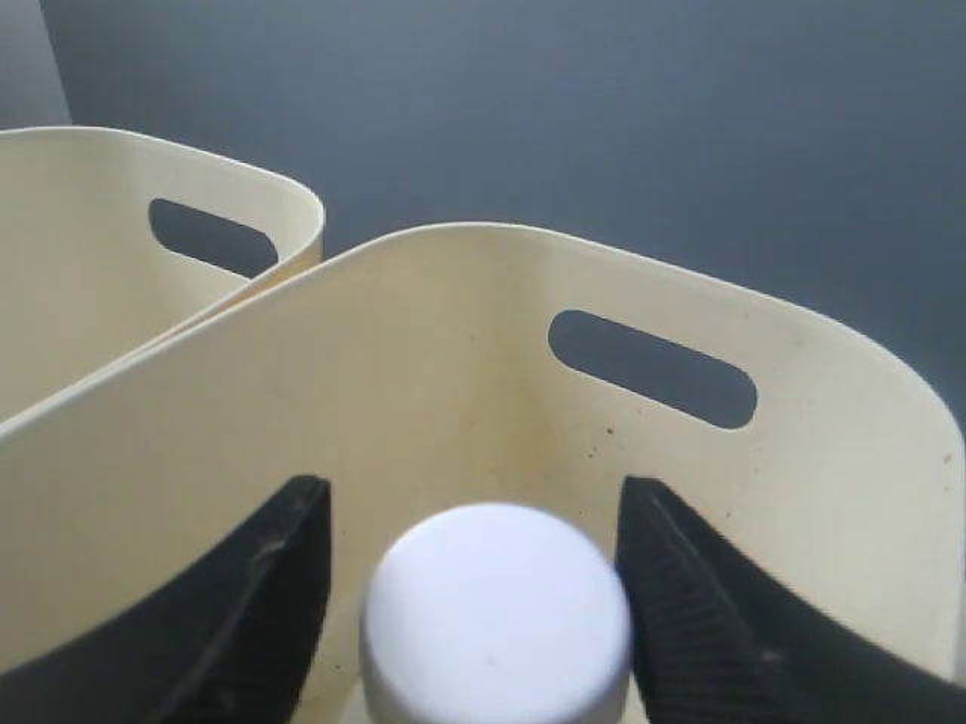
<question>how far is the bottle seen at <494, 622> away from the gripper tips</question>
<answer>Around 0.018 m to the bottle seen at <494, 622>.</answer>
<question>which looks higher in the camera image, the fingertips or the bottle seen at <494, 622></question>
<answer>In the camera image, the fingertips appear higher than the bottle seen at <494, 622>.</answer>
